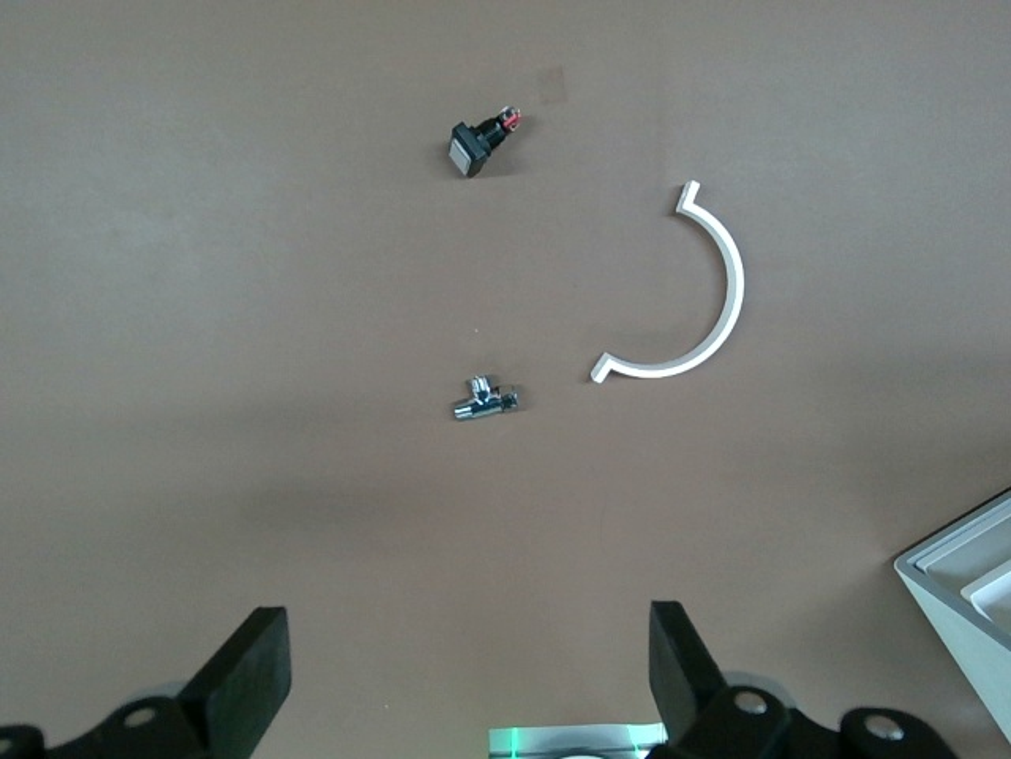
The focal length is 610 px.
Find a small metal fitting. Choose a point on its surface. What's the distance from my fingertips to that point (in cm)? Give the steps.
Where the fingertips would meet: at (472, 618), depth ≈ 16.4 cm
Small metal fitting: at (485, 402), depth ≈ 56.7 cm
Forward = object depth - fingertip depth = 56.7 - 16.4 = 40.3 cm
Right of the fingertips ≈ -1.2 cm
Down from the fingertips ≈ -4.7 cm
Total distance = √(forward² + right² + down²) = √(40.3² + (-1.2)² + (-4.7)²) = 40.6 cm
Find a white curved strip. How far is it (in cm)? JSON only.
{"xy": [608, 362], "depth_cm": 56.1}
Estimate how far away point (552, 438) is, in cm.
59.0
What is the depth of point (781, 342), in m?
0.570
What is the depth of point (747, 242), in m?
0.554
